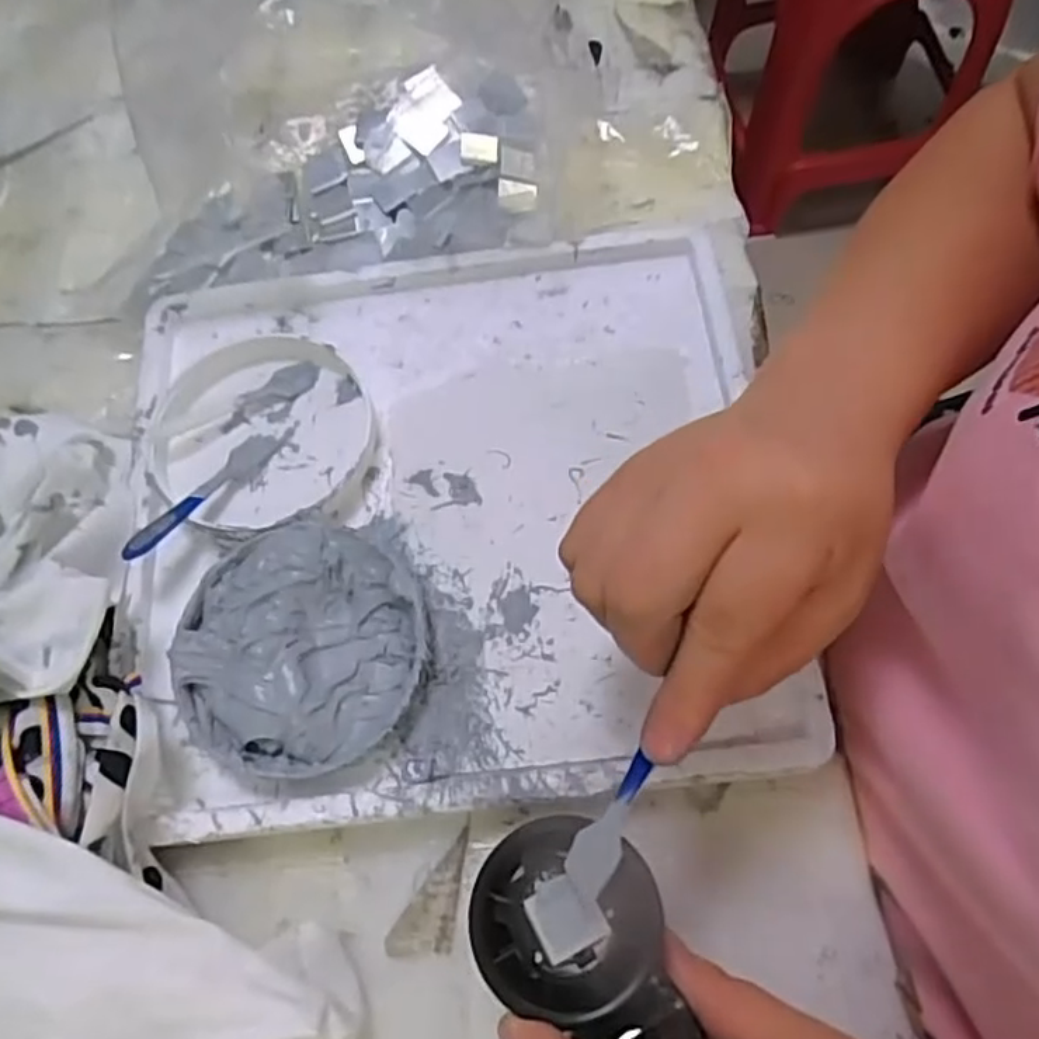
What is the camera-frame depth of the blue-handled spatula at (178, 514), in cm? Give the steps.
Edge pixels: (122, 559), (275, 437)
True size across the view ≈ 8.4 cm
Size in the image = √((275 − 122)² + (559 − 437)²) = 196 px
Focal length ≈ 840 px
Depth = focal length × true size / size in the image = 840 × 8.4 / 196 = 36.0 cm
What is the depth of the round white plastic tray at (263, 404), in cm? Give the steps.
Edge pixels: (145, 440), (377, 440)
True size across the view ≈ 10.4 cm
Size in the image = 377 − 145 = 232 px
Depth = focal length × true size / size in the image = 840 × 10.4 / 232 = 37.7 cm
